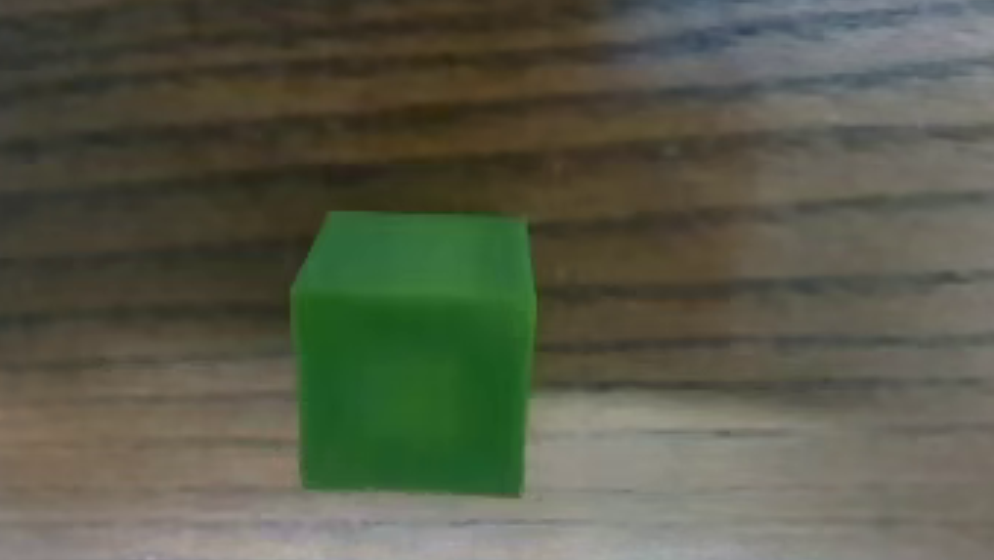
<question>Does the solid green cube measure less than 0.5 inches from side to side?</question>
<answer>No</answer>
